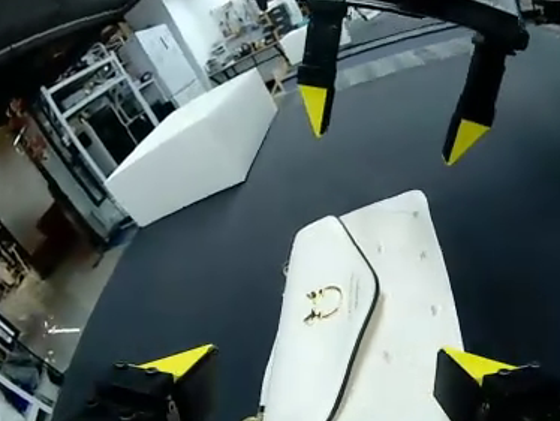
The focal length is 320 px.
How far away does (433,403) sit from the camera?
0.430 ft

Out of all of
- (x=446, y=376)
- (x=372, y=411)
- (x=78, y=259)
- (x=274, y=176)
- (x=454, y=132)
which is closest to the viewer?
(x=446, y=376)

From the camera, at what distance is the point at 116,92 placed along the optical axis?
379.5 cm

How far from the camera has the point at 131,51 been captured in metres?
4.343

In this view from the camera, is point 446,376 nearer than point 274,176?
Yes

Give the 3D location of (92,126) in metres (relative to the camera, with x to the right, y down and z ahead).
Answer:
(-2.255, -1.034, 3.210)

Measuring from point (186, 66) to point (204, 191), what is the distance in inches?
214.45

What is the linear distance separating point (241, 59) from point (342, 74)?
4.992 meters

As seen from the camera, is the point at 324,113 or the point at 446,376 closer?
the point at 446,376

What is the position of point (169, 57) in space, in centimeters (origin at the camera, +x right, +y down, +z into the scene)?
(-197.4, -266.2, 484.2)

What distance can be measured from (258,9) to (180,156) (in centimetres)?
558.4

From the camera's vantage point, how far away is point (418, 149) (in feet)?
1.378

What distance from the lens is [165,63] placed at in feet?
15.440

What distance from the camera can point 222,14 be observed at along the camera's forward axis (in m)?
5.084

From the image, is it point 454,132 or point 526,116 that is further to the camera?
point 526,116

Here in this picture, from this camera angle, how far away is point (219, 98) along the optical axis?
2.163 feet

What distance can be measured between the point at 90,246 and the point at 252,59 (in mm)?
4029

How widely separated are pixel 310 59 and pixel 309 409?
0.221 meters

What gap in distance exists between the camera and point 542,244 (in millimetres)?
212

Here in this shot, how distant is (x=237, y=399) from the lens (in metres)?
0.255

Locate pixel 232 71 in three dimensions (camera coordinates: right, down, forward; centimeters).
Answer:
(-92.6, -256.5, 542.6)

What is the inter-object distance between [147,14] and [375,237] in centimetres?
642.0

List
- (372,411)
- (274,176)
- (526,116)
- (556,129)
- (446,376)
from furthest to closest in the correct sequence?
1. (274,176)
2. (526,116)
3. (556,129)
4. (372,411)
5. (446,376)
